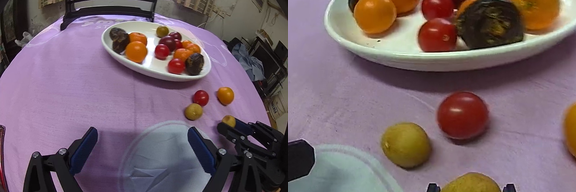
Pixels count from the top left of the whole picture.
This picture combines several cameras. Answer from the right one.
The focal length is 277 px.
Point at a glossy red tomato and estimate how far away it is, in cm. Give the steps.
Position in the image: (463, 115)
Opposite edges: (436, 116), (489, 116)
Apparent size = 489 - 436 = 53 px
Real size ≈ 3.1 cm
Distance from the camera = focal length * real size / apparent size = 277 * 3.1 / 53 = 16.2 cm
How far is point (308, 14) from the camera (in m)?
0.30
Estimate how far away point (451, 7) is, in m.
0.22
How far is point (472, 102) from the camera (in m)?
0.16
